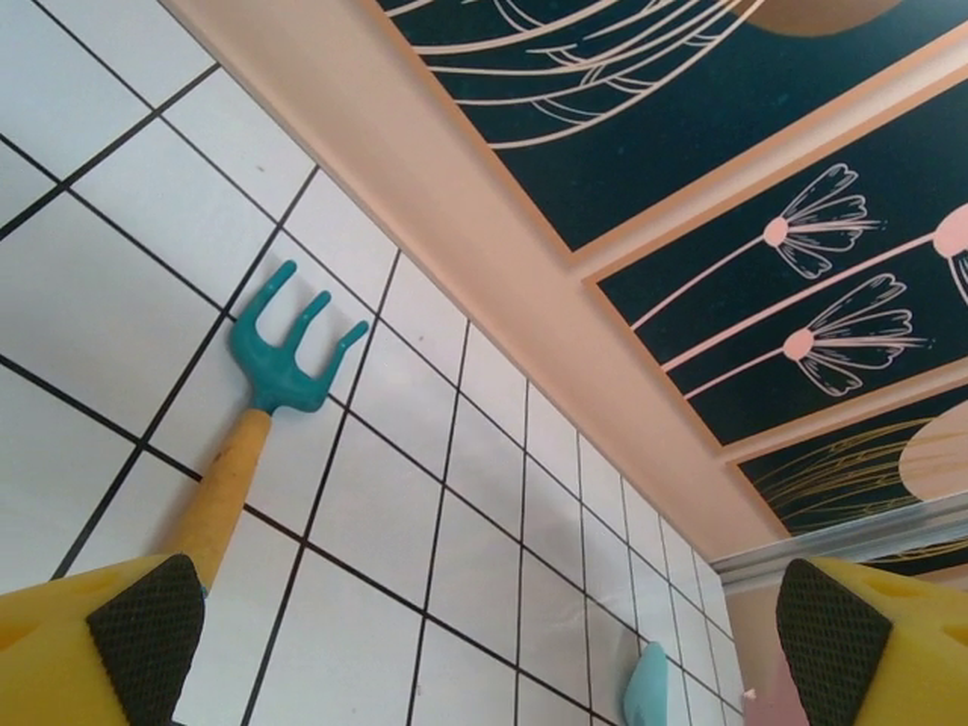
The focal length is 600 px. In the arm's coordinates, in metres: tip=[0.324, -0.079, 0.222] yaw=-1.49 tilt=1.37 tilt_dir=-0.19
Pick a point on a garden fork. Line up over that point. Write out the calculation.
Garden fork: pixel (206, 525)
Where the gripper would land: left of the image
Gap right in the image ≈ 0.041 m
Gap up in the image ≈ 0.092 m
Image right, in the arm's axes = (cos(yaw), sin(yaw)) = (cos(-1.49), sin(-1.49)) = (0.081, -0.997)
Image up, in the arm's axes = (-sin(yaw), cos(yaw)) = (0.997, 0.081)
Move = gap right × image right + gap up × image up = 0.041 × (0.081, -0.997) + 0.092 × (0.997, 0.081) = (0.095, -0.033) m
Goal = tip + move = (0.324, -0.079) + (0.095, -0.033) = (0.419, -0.112) m
Distance to move = √(0.095² + (-0.033)²) = 0.101 m
Lined up before moving (within 0.02 m)? 0.101 ≥ 0.02, so no
